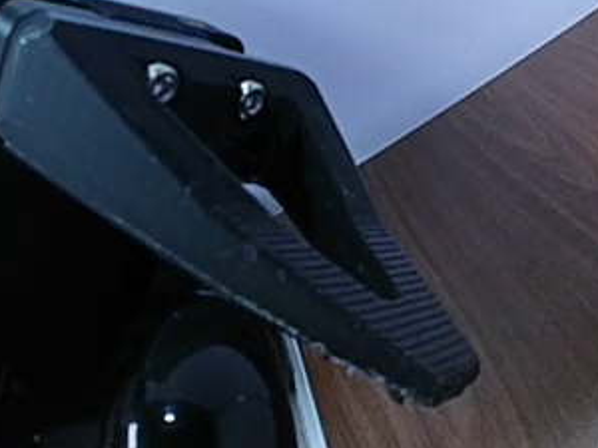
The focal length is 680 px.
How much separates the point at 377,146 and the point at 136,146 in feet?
2.318

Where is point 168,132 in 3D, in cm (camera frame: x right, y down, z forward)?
(-1.8, -1.2, 9.0)

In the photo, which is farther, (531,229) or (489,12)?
(489,12)

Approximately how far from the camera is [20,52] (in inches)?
3.54

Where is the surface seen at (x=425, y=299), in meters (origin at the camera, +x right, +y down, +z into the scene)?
(0.018, 0.011, 0.094)

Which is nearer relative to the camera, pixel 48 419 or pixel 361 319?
pixel 361 319

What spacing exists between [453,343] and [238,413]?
0.102 feet

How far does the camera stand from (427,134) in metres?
0.708

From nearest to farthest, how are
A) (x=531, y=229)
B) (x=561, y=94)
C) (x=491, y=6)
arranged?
(x=531, y=229), (x=561, y=94), (x=491, y=6)

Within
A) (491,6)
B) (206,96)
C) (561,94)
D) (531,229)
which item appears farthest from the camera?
(491,6)

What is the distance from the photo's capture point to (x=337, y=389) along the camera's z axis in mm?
499

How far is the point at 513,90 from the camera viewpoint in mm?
679

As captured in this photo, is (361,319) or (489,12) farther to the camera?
(489,12)

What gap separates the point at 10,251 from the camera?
114 mm

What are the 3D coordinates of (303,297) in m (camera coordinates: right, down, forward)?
(0.001, 0.009, 0.083)

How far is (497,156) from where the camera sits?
61.3 cm

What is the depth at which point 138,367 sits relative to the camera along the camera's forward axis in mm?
82

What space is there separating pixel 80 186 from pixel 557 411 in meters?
0.374

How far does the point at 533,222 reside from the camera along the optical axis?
0.525 meters

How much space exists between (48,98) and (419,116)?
2.337ft

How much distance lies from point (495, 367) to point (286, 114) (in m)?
0.364

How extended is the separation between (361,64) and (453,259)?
28.1 centimetres

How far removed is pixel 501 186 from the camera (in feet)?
1.899
